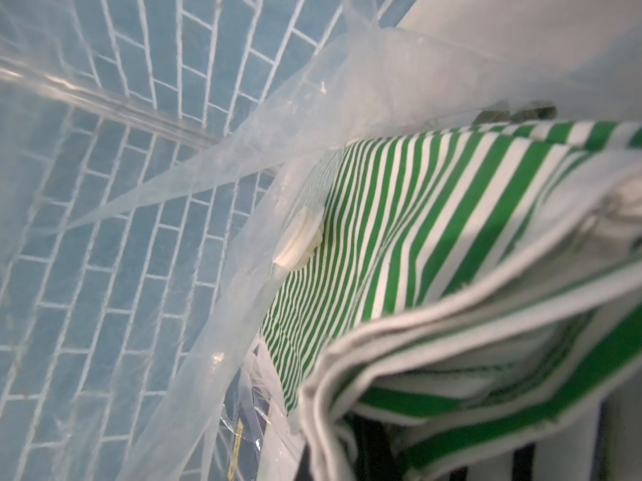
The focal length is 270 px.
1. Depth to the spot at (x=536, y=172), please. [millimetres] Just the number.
63
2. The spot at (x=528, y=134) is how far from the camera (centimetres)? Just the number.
7.1
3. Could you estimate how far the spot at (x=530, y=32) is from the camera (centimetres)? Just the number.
14.1
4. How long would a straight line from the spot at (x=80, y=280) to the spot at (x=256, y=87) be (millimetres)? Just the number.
415
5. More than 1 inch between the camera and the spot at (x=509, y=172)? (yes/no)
yes
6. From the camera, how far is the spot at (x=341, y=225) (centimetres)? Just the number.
17.2
